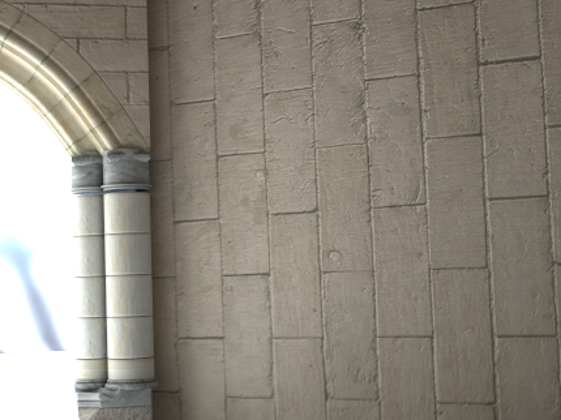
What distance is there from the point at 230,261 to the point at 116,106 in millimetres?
1081

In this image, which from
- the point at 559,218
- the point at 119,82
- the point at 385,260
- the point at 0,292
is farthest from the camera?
the point at 0,292

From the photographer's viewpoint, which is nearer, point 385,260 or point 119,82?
point 385,260

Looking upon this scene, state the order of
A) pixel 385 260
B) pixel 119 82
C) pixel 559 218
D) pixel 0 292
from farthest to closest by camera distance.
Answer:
pixel 0 292
pixel 119 82
pixel 385 260
pixel 559 218

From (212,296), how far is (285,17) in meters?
1.61

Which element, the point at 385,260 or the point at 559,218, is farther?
the point at 385,260

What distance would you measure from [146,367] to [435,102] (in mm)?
2147

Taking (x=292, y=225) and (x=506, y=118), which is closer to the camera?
(x=506, y=118)

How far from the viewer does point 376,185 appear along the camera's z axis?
6.08 meters

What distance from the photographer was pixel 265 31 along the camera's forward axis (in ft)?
21.2

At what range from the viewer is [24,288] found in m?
8.09

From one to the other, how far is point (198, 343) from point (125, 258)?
25.5 inches

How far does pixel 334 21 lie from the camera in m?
6.25

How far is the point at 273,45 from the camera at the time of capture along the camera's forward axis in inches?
253

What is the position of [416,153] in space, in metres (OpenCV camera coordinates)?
(0.70, -0.29, 5.98)

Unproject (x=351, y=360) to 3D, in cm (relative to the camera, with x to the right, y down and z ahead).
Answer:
(38, 80, 610)

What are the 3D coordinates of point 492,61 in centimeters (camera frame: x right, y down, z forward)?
(106, -74, 582)

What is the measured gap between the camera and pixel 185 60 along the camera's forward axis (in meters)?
6.70

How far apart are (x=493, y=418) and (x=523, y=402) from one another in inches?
6.9

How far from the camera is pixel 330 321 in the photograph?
6.17m

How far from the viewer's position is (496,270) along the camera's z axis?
575 cm

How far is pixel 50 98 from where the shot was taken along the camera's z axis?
6.55 meters

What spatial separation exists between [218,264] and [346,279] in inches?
31.5
